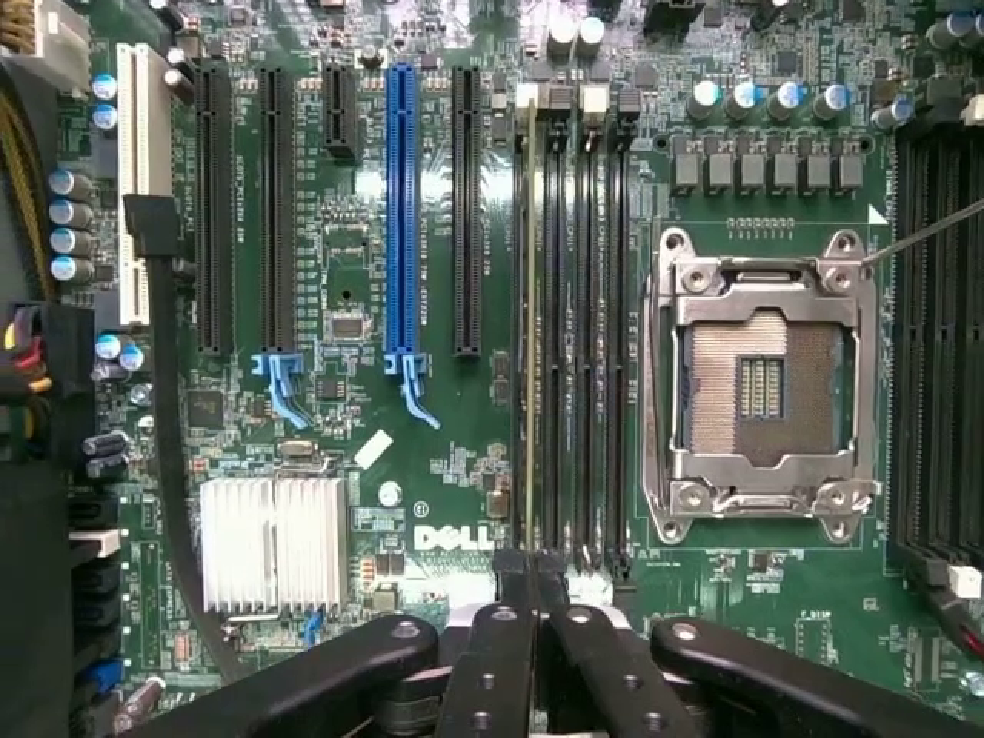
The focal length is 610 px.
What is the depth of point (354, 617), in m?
0.202
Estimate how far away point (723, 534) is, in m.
0.200
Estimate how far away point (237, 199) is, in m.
0.198
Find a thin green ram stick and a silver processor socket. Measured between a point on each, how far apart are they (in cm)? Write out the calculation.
Thin green ram stick: at (532, 339), depth ~ 19.6 cm
Silver processor socket: at (763, 386), depth ~ 19.7 cm
Difference in the image plane ~ 7.7 cm
Depth difference = 19.7 - 19.6 = 0.1 cm
Total distance = sqrt(difference in the image plane**2 + depth difference**2) = sqrt(7.7**2 + 0.1**2) = 7.7 cm
